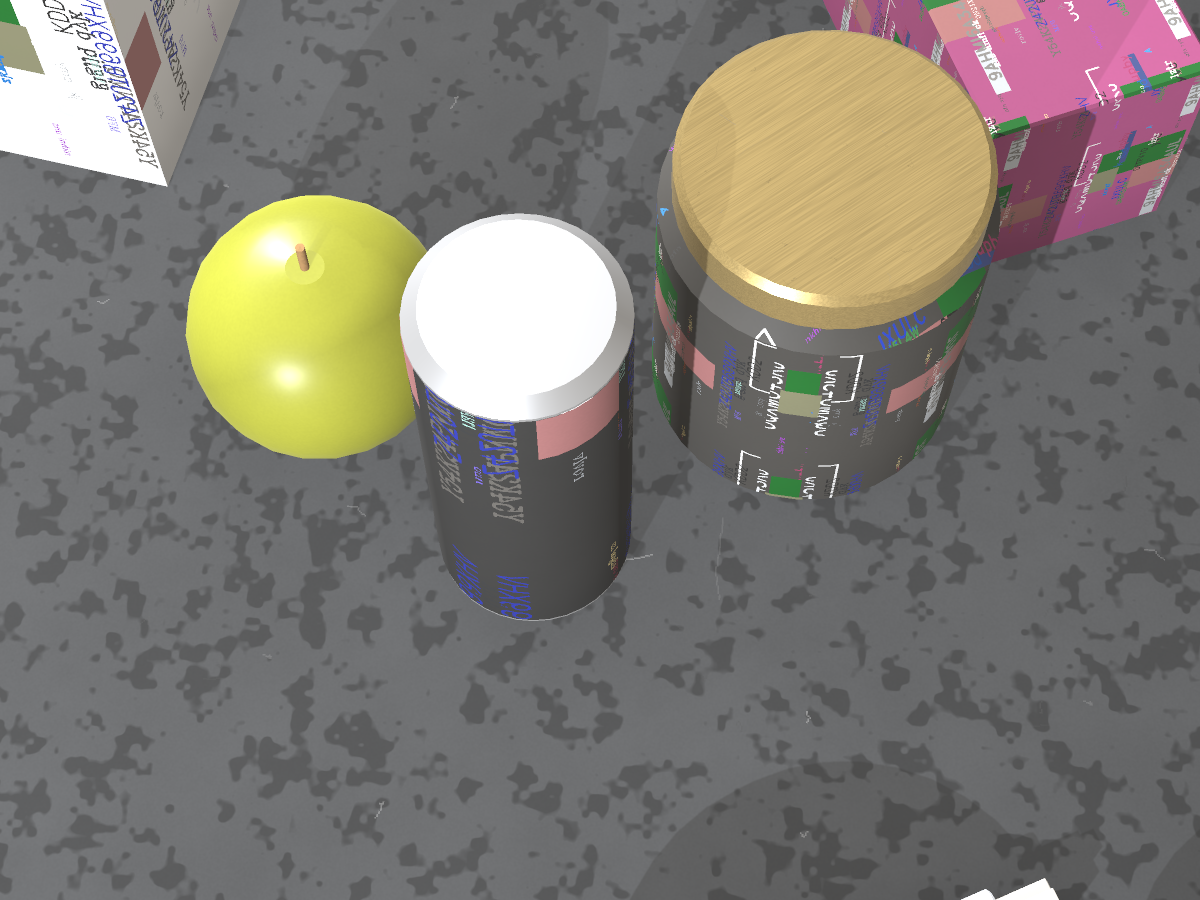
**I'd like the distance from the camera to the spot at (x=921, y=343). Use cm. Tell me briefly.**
54.6 centimetres.

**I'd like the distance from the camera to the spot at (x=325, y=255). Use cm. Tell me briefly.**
58.2 centimetres.

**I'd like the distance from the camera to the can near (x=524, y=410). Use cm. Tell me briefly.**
49.0 centimetres.

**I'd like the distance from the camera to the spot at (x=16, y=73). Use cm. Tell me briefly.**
63.0 centimetres.

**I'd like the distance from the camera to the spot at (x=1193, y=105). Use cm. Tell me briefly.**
61.0 centimetres.

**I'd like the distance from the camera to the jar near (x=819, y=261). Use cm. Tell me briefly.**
52.7 centimetres.

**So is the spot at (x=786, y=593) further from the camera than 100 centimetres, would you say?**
No

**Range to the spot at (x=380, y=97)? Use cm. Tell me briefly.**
Close to 68.2 centimetres.

